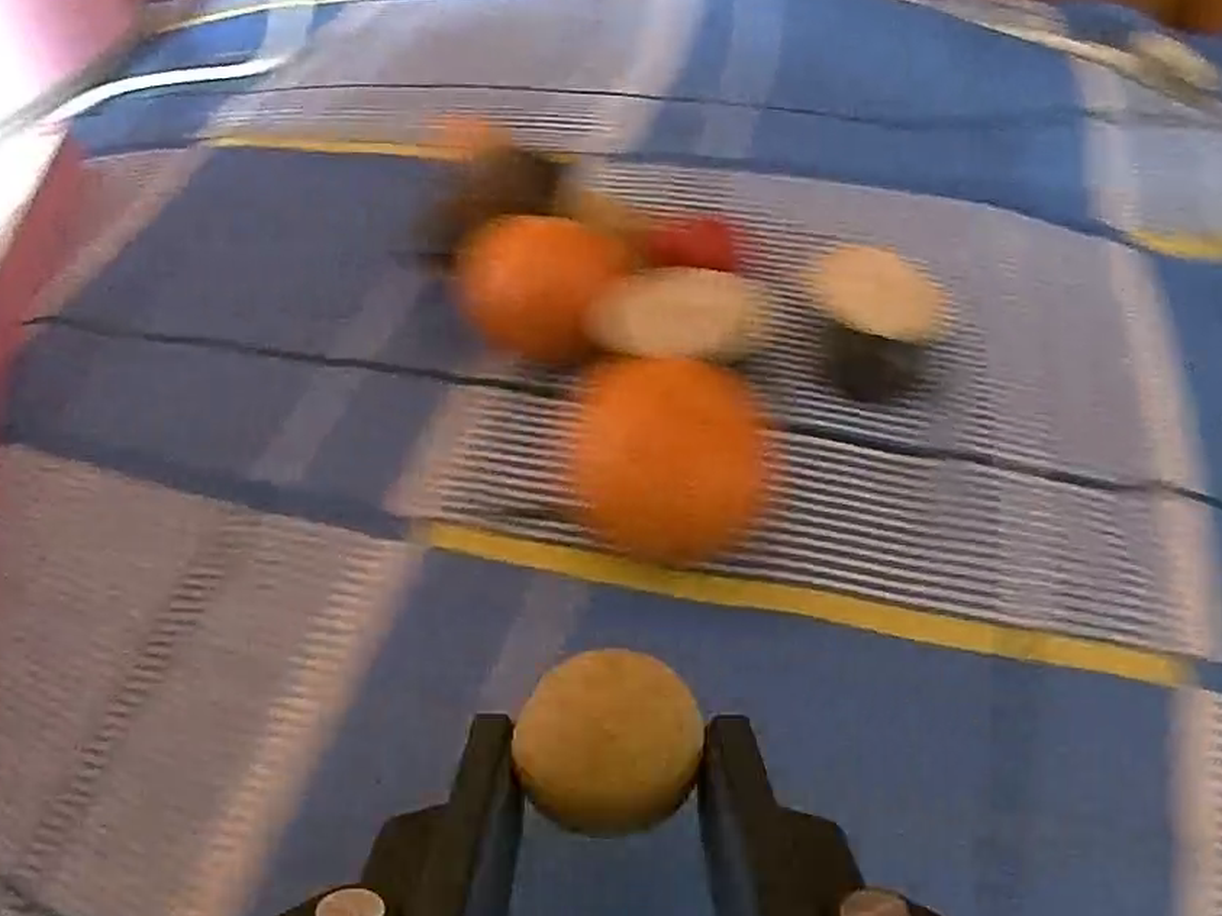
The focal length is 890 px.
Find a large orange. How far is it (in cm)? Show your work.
Pixel: (671, 450)
Edges: (670, 358), (670, 563)
Size in pixels = 563 - 358 = 205 px
True size: about 3.8 cm
Distance from the camera = focal length * true size / size in pixels = 890 * 3.8 / 205 = 16.5 cm
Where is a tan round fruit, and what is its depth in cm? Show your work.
Pixel: (608, 731)
Edges: (513, 742), (700, 742)
Size in pixels = 700 - 513 = 187 px
True size: about 2.3 cm
Distance from the camera = focal length * true size / size in pixels = 890 * 2.3 / 187 = 10.9 cm
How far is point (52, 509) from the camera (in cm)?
20.2
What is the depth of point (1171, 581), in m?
0.163
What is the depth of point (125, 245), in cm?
28.0
